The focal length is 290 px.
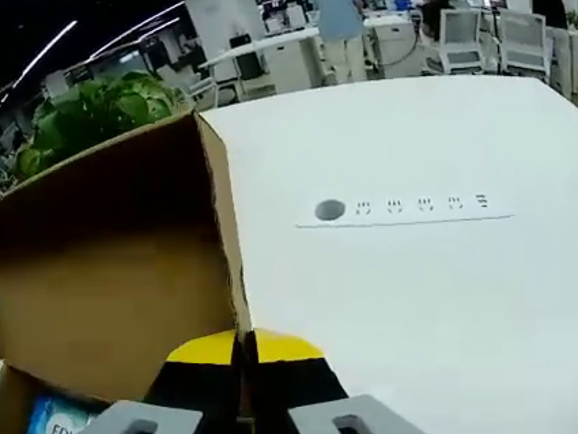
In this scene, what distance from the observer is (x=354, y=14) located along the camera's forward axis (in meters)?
1.960

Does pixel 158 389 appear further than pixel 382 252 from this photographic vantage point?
No

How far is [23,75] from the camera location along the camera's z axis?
10.711ft

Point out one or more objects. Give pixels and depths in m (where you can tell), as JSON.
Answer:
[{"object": "lid", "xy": [106, 279]}, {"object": "socket strip", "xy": [405, 208], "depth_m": 0.348}, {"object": "blue-and-white packet", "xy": [59, 431]}]

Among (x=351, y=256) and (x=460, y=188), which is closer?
(x=351, y=256)

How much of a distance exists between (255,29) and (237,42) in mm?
593

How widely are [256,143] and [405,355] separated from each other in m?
0.511

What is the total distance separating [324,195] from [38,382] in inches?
17.46

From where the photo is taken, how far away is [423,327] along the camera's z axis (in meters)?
0.228

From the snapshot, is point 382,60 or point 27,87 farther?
point 27,87

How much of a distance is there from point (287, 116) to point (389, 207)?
0.430 meters

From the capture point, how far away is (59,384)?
5.55 inches

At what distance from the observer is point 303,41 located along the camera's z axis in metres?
2.595

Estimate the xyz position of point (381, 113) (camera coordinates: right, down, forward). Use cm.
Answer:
(20.8, -22.0, 57.6)

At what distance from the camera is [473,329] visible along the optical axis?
0.680 ft

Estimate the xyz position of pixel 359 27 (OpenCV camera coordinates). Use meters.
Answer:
(0.687, -1.625, 2.069)

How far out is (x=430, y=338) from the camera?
0.218 meters

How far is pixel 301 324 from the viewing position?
0.265 metres
